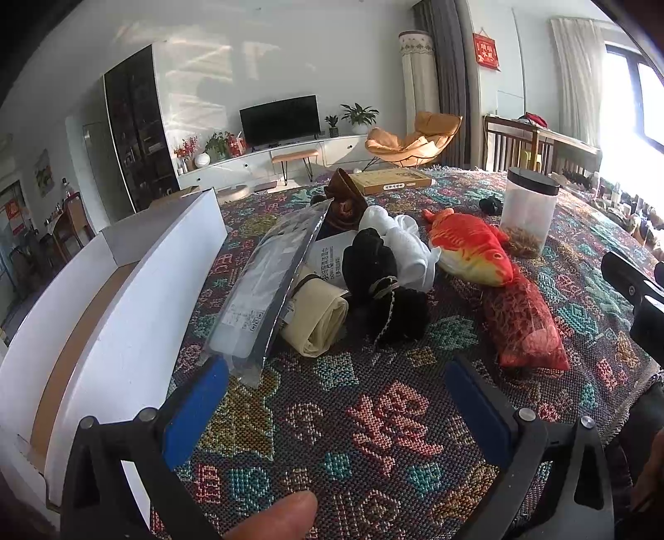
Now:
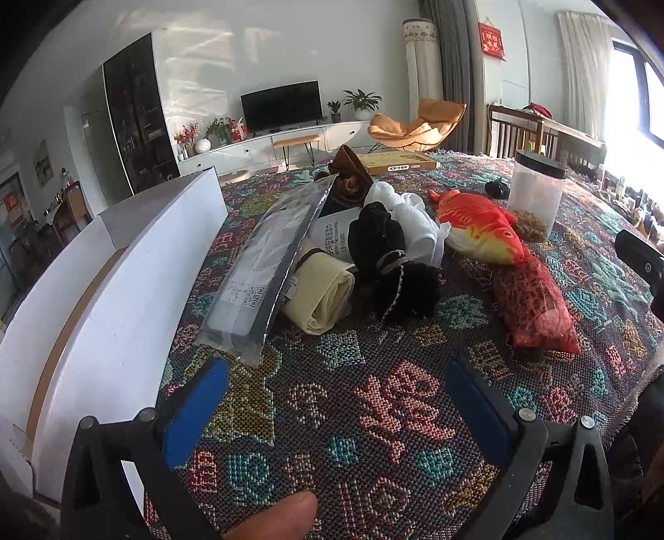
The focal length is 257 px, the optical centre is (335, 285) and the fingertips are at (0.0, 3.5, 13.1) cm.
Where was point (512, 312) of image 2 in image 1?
[500, 333]
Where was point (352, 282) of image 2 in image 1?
[346, 308]
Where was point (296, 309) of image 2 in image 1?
[294, 333]
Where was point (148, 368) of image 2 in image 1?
[153, 386]
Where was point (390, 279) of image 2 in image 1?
[383, 304]
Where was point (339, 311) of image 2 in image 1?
[334, 335]
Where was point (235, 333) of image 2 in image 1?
[236, 356]
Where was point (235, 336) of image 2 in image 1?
[236, 358]
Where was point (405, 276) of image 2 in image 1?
[396, 301]
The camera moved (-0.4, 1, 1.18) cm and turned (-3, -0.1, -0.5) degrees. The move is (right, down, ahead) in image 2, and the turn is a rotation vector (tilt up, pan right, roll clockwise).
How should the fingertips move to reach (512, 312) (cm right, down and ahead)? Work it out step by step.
Same point in image 1: (500, 333)
Lens distortion: too large to triangulate
Estimated depth ≈ 17.5 cm
Right of the camera ≈ 14.7 cm
Down from the camera ≈ 2.3 cm
Offset = (right, down, depth) - fingertips = (14.7, 2.3, 17.5) - (0.0, 3.5, 13.1) = (14.7, -1.2, 4.4) cm
If I closed now, would that point be between the fingertips? no
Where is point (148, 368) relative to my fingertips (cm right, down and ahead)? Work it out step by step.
Same point in image 1: (153, 386)
Lens distortion: too large to triangulate
Estimated depth ≈ 17.0 cm
Right of the camera ≈ -16.3 cm
Down from the camera ≈ 7.2 cm
Offset = (right, down, depth) - fingertips = (-16.3, 7.2, 17.0) - (0.0, 3.5, 13.1) = (-16.3, 3.7, 3.9) cm
If I closed now, would that point be between the fingertips? no
